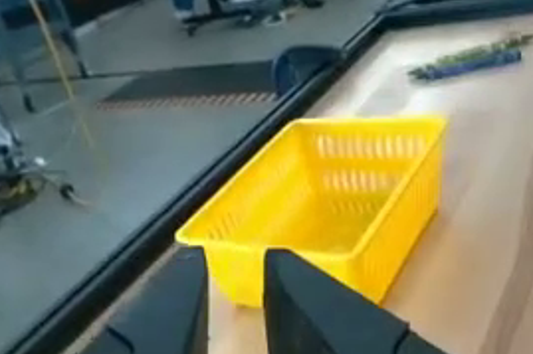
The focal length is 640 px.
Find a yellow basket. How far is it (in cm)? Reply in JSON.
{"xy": [327, 198], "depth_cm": 45.7}
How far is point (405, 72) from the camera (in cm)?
63.1
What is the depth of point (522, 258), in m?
0.345
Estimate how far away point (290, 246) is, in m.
0.422
